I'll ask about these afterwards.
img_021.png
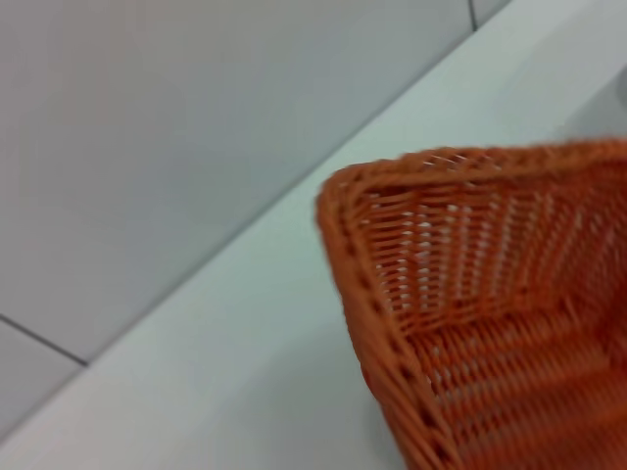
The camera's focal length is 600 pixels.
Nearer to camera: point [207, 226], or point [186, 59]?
Point [186, 59].
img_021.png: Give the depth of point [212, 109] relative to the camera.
~38.7 centimeters.
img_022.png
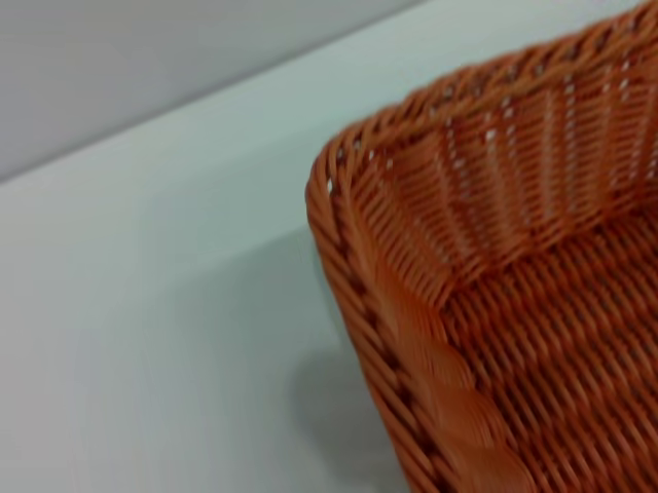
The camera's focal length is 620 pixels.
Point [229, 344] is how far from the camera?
~30.7 centimeters.
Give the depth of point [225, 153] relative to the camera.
~37.0 centimeters.
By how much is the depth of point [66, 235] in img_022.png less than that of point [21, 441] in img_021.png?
6.0 centimeters.
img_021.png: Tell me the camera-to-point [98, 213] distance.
~38.5 centimeters.
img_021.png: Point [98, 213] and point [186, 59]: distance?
~11.4 centimeters.
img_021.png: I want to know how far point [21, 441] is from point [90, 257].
~14.0 centimeters.
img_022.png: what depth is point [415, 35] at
~39.2 centimeters.
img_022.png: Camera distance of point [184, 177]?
~36.6 centimeters.
